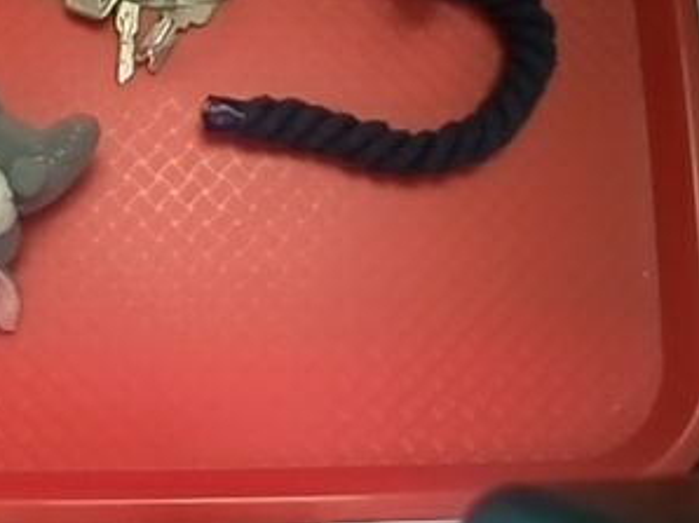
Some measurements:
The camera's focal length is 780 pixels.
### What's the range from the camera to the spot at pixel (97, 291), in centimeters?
27.1cm

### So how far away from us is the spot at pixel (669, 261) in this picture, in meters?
0.324m

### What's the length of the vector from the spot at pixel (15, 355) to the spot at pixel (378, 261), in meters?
0.139m

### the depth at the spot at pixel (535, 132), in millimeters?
322mm

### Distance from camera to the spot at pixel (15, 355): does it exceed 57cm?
No

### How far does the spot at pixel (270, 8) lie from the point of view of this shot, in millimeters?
304mm

